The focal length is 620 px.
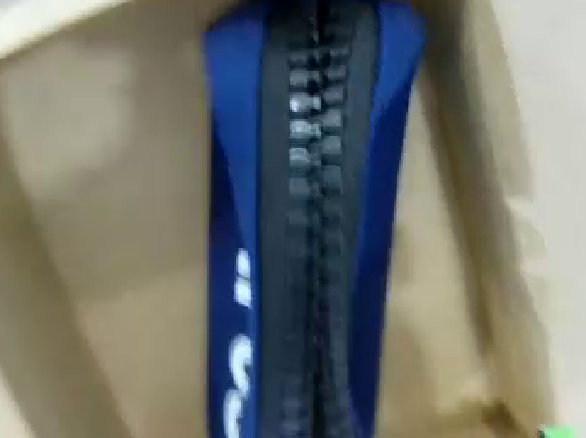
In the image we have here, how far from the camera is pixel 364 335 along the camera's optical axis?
202mm

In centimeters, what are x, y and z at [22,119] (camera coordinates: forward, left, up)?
(25.2, 11.9, 4.5)

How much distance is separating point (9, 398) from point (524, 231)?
187 mm

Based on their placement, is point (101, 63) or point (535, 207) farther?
point (101, 63)

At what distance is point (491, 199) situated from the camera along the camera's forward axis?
8.76 inches

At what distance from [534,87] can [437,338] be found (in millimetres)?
129

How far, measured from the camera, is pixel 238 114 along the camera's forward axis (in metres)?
0.174

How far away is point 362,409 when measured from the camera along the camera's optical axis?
21.0 centimetres

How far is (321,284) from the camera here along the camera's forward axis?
0.174 m

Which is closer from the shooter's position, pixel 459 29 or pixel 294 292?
pixel 294 292

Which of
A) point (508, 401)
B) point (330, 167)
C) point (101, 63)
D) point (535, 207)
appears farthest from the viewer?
point (508, 401)

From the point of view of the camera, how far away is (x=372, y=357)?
0.211 m

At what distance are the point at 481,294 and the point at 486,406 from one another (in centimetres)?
6.6

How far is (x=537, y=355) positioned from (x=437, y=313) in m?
0.070

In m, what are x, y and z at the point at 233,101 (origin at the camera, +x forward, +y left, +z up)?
(0.174, 0.017, 0.034)

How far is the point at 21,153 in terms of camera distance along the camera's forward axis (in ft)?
0.833

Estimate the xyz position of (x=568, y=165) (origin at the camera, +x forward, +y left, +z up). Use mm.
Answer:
(277, -132, 28)

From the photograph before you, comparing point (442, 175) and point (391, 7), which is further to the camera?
point (442, 175)

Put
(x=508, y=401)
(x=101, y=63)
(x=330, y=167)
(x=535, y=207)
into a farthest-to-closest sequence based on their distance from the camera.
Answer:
(x=508, y=401)
(x=101, y=63)
(x=535, y=207)
(x=330, y=167)

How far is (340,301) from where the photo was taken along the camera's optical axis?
176 mm

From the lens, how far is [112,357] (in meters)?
0.276

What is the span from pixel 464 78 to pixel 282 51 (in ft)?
0.264

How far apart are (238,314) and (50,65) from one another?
0.471ft
